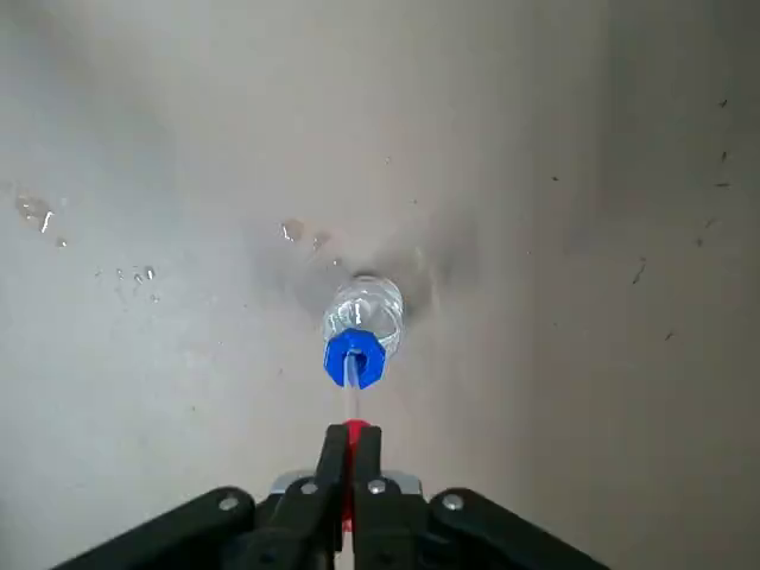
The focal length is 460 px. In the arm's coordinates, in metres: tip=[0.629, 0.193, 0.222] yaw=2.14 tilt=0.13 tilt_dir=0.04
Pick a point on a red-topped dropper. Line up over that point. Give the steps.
Red-topped dropper: pixel (353, 439)
Where the gripper would land: (381, 330)
Offset right in the image ≈ 0.001 m
Offset up in the image ≈ 0.012 m, ignoring height (the point only appears below the landing spot because of the viewpoint)
Image right, in the arm's axes = (cos(yaw), sin(yaw)) = (cos(2.14), sin(2.14)) = (-0.539, 0.842)
Image up, in the arm's axes = (-sin(yaw), cos(yaw)) = (-0.842, -0.539)
Move = offset right × image right + offset up × image up = 0.001 × (-0.539, 0.842) + 0.012 × (-0.842, -0.539) = (-0.011, -0.006) m
Target = tip + move = (0.629, 0.193) + (-0.011, -0.006) = (0.618, 0.187) m
Length of the move = √((-0.011)² + (-0.006)²) = 0.013 m
Lined up to begin with (within 0.02 m)? 0.013 < 0.02, so yes
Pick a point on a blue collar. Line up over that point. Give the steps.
Blue collar: pixel (353, 355)
Where the gripper would land: (381, 330)
Offset right in the image ≈ -0.015 m
Offset up in the image ≈ -0.008 m
Image right, in the arm's axes = (cos(yaw), sin(yaw)) = (cos(2.14), sin(2.14)) = (-0.539, 0.842)
Image up, in the arm's axes = (-sin(yaw), cos(yaw)) = (-0.842, -0.539)
Move = offset right × image right + offset up × image up = -0.015 × (-0.539, 0.842) + (-0.008) × (-0.842, -0.539) = (0.015, -0.008) m
Target = tip + move = (0.629, 0.193) + (0.015, -0.008) = (0.644, 0.185) m
Length of the move = √(0.015² + (-0.008)²) = 0.017 m
Lined up to begin with (within 0.02 m)? 0.017 < 0.02, so yes
